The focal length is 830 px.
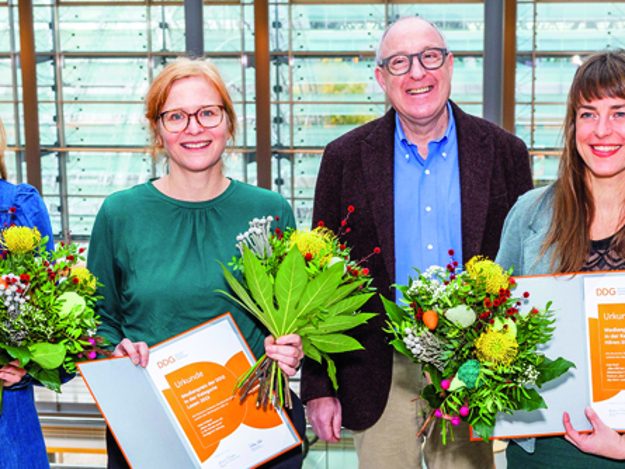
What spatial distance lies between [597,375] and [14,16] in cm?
1179

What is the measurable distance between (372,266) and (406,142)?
39 centimetres

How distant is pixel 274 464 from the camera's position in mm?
2051

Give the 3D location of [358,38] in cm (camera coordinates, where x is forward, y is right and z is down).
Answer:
(1150, 65, -270)

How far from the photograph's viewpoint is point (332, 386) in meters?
2.28

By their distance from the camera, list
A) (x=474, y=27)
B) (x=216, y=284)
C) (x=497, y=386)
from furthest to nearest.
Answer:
(x=474, y=27)
(x=216, y=284)
(x=497, y=386)

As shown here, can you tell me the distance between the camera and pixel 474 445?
7.52ft

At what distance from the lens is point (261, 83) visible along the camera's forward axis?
11510 millimetres

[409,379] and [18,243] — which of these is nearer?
[18,243]

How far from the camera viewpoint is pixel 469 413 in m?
1.70

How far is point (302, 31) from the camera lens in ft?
37.7

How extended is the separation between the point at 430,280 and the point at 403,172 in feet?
2.39

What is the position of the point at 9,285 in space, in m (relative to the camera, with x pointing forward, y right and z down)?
(1.71, -0.61, 0.10)

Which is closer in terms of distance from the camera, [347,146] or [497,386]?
[497,386]

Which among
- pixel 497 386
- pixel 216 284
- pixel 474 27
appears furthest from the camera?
pixel 474 27

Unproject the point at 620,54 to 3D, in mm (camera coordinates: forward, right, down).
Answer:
(1812, 682, -400)

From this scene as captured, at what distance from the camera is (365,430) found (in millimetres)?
2335

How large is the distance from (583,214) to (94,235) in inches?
46.9

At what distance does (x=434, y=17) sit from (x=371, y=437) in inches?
382

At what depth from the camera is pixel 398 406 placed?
7.65 ft

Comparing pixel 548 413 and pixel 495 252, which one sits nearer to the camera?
pixel 548 413

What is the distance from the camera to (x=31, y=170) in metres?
12.4

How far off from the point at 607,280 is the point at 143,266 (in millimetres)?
1090
